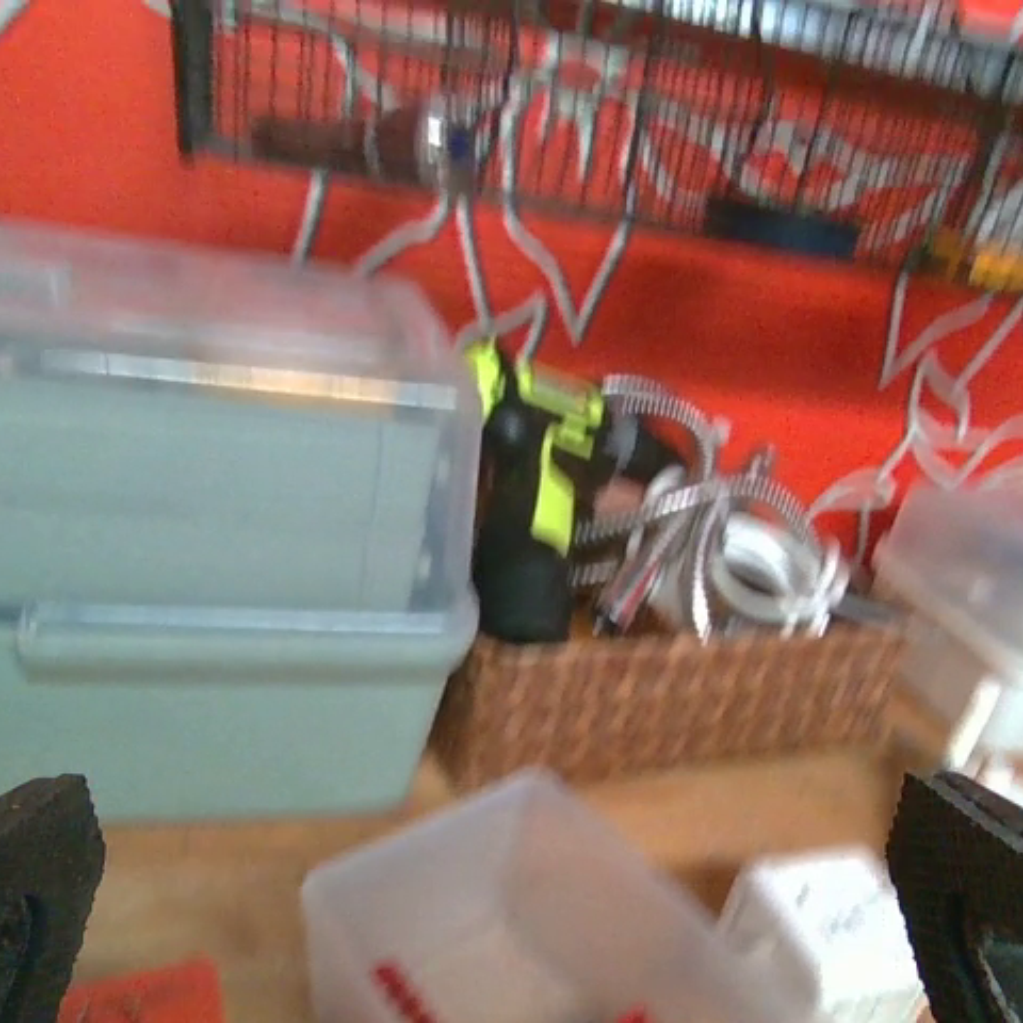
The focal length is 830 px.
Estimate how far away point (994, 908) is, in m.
0.076
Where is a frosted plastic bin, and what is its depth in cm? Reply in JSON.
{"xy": [135, 495], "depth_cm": 29.2}
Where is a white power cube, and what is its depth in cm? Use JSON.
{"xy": [817, 917], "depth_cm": 30.3}
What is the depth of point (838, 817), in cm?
44.1
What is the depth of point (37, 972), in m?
0.084
